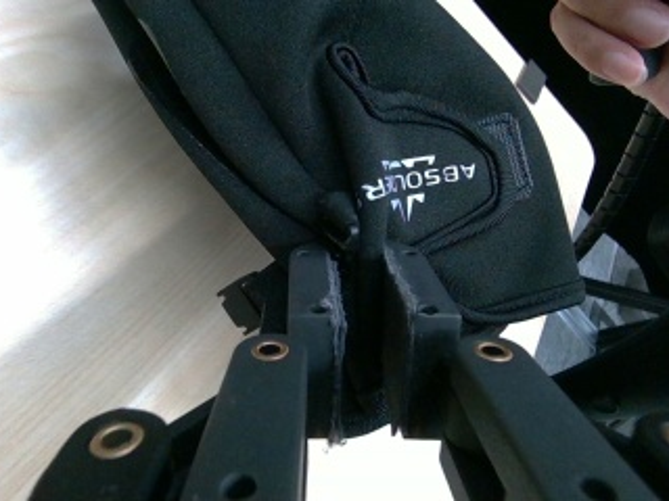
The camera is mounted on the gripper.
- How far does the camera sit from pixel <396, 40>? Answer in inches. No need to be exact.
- 5 in
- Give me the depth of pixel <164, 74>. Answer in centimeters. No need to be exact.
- 10 cm
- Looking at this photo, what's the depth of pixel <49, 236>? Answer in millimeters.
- 140 mm
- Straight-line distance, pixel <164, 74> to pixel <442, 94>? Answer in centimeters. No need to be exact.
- 7 cm
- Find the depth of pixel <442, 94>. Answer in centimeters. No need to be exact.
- 13 cm
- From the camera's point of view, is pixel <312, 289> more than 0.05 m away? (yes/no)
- Yes
